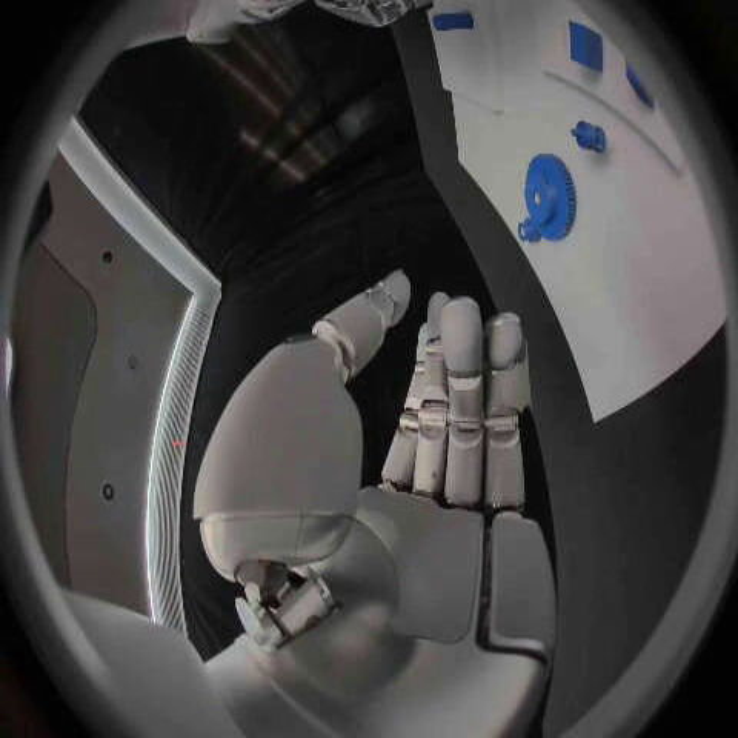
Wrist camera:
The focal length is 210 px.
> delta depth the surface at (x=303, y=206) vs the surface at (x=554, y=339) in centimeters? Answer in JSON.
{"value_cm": 107.9}
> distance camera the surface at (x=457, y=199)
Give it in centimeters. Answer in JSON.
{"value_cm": 39.8}
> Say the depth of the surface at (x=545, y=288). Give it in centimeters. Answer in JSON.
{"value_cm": 17.1}
